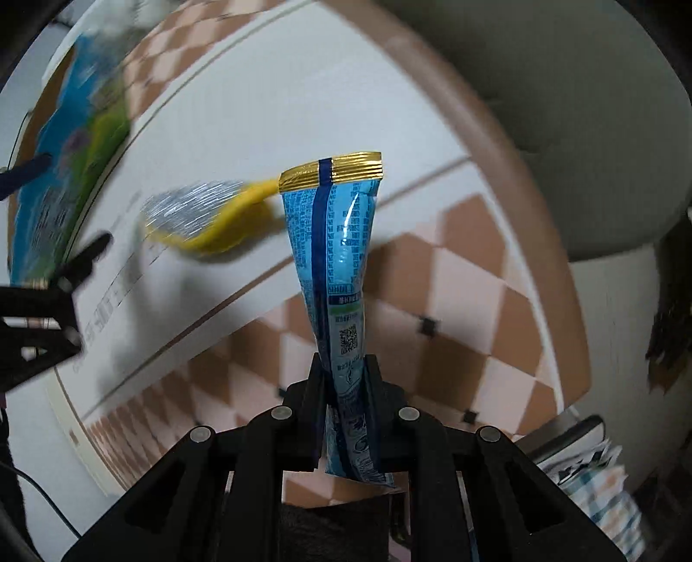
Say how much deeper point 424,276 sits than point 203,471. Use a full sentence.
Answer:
In this image, point 424,276 is behind point 203,471 by roughly 97 mm.
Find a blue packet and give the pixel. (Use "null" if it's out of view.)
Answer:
335,242
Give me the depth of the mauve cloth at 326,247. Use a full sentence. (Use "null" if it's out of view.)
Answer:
null
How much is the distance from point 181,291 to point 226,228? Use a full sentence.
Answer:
A string stretched from point 181,291 to point 226,228 would measure 70 mm.
